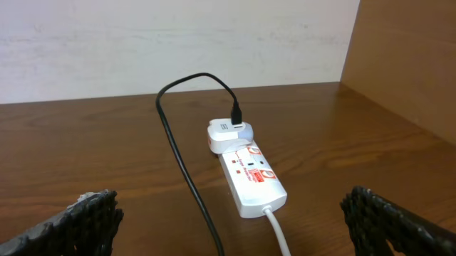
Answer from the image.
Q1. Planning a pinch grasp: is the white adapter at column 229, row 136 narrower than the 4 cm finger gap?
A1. no

